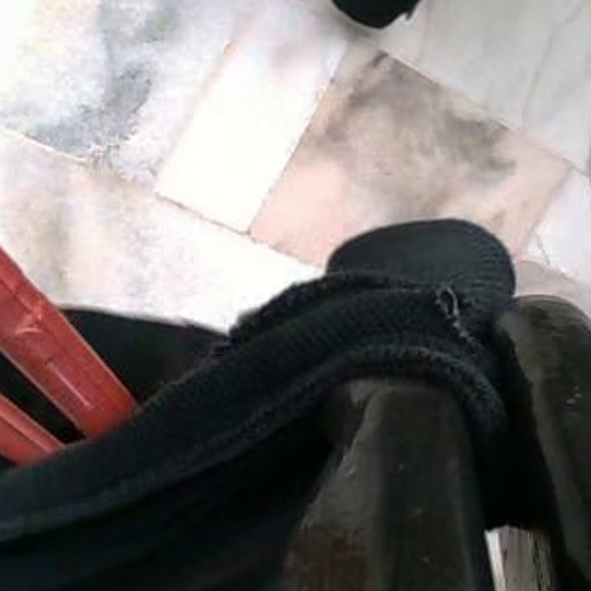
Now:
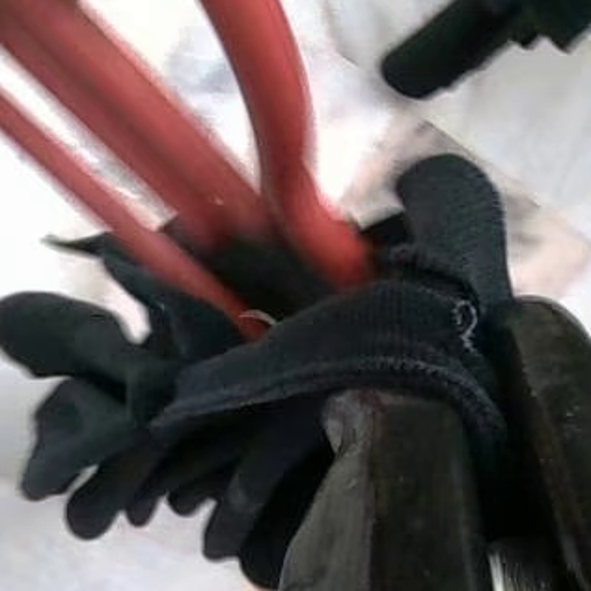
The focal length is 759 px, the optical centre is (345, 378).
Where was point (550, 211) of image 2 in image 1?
[521, 132]
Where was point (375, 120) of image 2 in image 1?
[327, 56]
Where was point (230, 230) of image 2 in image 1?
moved
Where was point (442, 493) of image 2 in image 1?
on the gripper
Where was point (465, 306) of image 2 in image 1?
on the gripper
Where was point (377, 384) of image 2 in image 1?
on the gripper
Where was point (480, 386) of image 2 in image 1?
on the gripper
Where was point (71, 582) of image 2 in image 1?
hidden
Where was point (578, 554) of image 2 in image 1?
on the gripper
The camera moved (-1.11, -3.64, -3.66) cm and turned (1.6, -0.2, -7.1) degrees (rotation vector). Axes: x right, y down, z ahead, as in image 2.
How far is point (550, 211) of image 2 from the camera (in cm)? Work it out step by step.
In image 1: (521, 132)
Lens distortion: small
Without the rotation = (521, 132) rotated by (-1.6, 0.2, 7.1) degrees = (550, 178)
Disparity in y = 178 − 211 = -33 px
Pixels from centre = 178 − 378 = -200 px
Depth = (focal length × move down − pixels from centre × move ahead) ÷ disparity = (759 × (-3.64) − (-200) × (-3.66)) ÷ (-33) = (-2762.76 − 732) ÷ (-33) = -3494.76 ÷ (-33) = 105.9 cm
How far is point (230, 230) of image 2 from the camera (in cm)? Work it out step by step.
In image 1: it moved, so can't triangulate
Depth ≈ 10.8 cm
